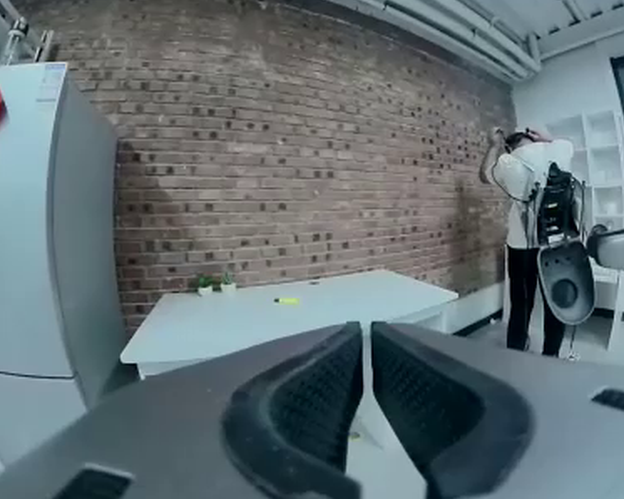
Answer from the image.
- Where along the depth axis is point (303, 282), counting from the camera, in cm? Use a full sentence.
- The depth of point (303, 282) is 135.2 cm.
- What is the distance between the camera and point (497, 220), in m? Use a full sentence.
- In camera coordinates, point (497, 220) has a depth of 1.974 m.
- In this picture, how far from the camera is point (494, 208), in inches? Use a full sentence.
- Looking through the camera, point (494, 208) is about 76.2 in away.
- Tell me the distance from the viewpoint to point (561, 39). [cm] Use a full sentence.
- The distance from the camera to point (561, 39) is 116.8 cm.
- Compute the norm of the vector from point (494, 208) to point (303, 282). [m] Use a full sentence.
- The segment joining point (494, 208) and point (303, 282) has a length of 1.891 m.
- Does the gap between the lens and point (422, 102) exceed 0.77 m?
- yep
